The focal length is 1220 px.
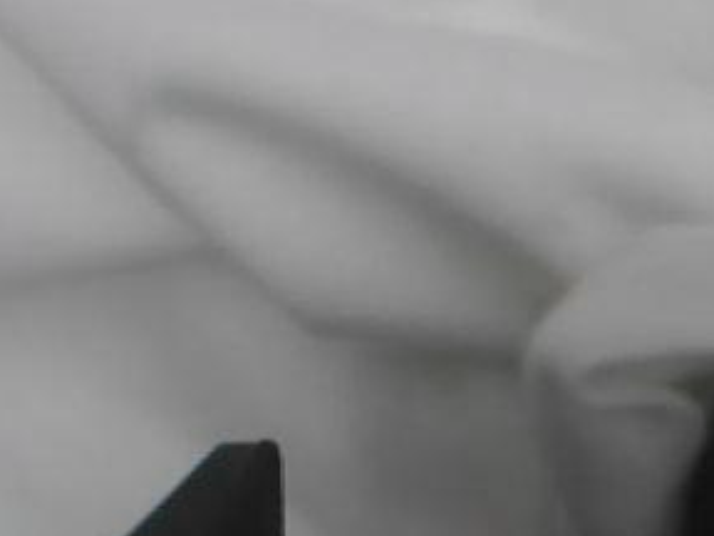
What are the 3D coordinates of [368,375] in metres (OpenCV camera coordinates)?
(0.001, 0.013, 0.148)

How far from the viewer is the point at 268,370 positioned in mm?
153

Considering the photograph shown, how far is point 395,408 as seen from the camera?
0.15 m

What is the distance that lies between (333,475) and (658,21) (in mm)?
69

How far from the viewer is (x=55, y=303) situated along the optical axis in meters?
0.16

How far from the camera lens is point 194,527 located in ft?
0.33

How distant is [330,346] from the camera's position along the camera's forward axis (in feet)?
0.49

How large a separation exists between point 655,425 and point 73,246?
78 mm

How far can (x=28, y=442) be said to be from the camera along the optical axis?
171 mm

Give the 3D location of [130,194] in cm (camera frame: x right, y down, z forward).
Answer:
(-2.7, -0.9, 14.8)

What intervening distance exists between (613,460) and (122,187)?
2.74 inches

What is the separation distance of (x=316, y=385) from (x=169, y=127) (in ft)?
0.12

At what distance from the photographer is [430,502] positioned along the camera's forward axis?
15.1cm

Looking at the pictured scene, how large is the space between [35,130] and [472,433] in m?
0.06

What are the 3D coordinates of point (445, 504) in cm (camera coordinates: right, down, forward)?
(1.1, 2.9, 15.0)

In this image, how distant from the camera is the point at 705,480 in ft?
0.36

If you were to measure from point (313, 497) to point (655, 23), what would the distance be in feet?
0.24

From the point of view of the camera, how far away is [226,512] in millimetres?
104
